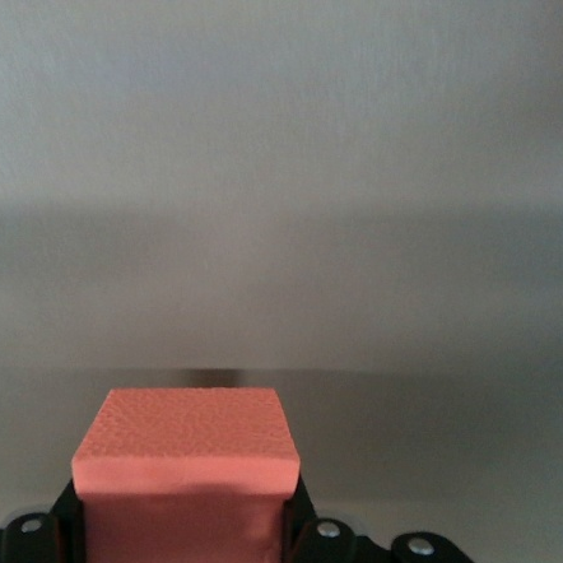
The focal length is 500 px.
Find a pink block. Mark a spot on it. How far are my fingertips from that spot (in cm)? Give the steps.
Where the fingertips would meet: pixel (190, 497), depth ≈ 16.4 cm
Pink block: pixel (185, 471), depth ≈ 13.1 cm
Forward = object depth − fingertip depth = 13.1 − 16.4 = -3.3 cm
Right of the fingertips ≈ 0.1 cm
Down from the fingertips ≈ -1.9 cm
Distance = √(forward² + right² + down²) = √((-3.3)² + 0.1² + (-1.9)²) = 3.8 cm
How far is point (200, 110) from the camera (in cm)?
18.0
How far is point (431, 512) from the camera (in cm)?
23.2
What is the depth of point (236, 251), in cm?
19.5
